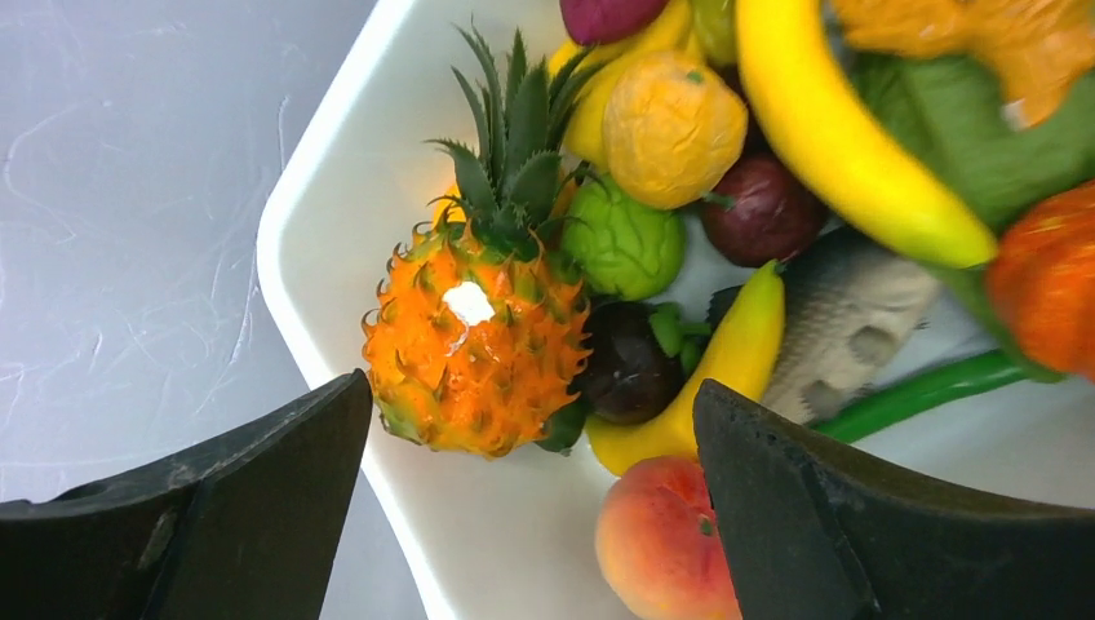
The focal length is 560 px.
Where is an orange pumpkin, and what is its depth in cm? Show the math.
Position in the image: (1040, 278)
Opposite edges: (1040, 203), (1040, 362)
Apparent span = 362 − 203 = 159 px
Actual span ≈ 5.2 cm
Distance = focal length × actual span ÷ apparent span = 560 × 5.2 ÷ 159 = 18.3 cm
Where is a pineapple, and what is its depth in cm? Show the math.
Position in the image: (473, 351)
Opposite edges: (438, 450), (568, 63)
Apparent span = √((568 − 438)² + (450 − 63)²) = 408 px
Actual span ≈ 17.2 cm
Distance = focal length × actual span ÷ apparent span = 560 × 17.2 ÷ 408 = 23.6 cm
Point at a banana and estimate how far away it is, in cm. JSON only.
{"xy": [743, 349], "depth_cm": 23.8}
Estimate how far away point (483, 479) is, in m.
0.285
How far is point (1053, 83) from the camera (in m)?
0.168
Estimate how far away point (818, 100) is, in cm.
20.2
